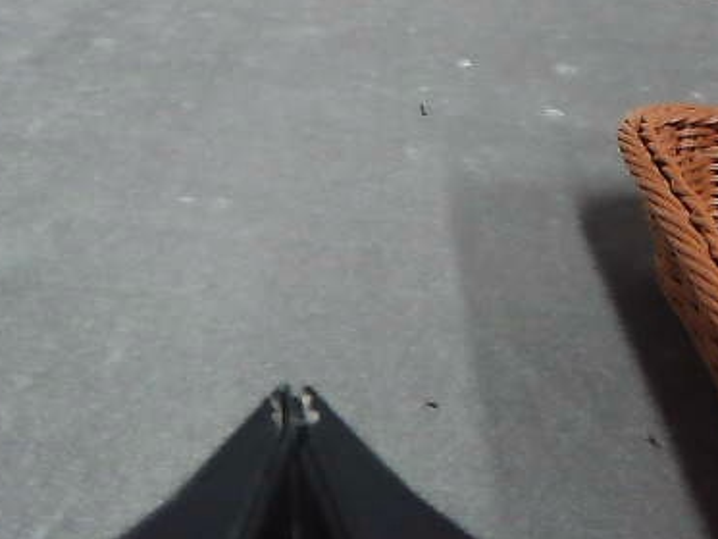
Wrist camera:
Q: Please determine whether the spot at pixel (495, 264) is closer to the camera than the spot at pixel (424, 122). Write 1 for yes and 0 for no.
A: 1
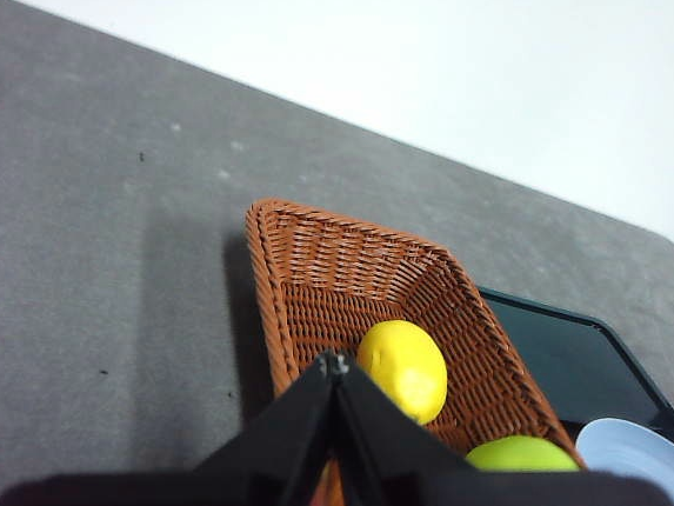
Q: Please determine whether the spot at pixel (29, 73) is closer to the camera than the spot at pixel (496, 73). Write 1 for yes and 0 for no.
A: 1
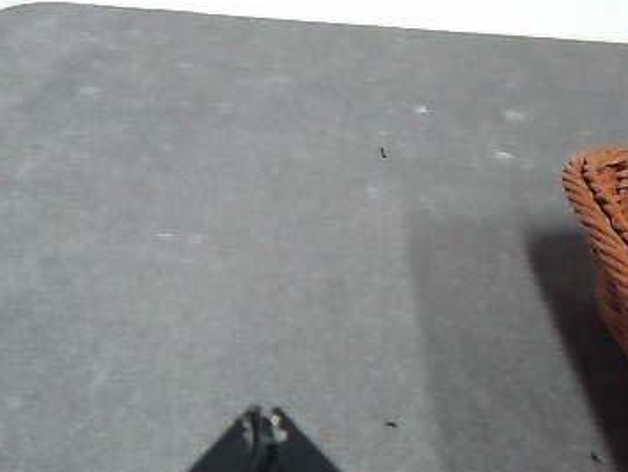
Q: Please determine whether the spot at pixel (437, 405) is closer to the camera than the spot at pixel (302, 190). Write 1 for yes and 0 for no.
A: 1
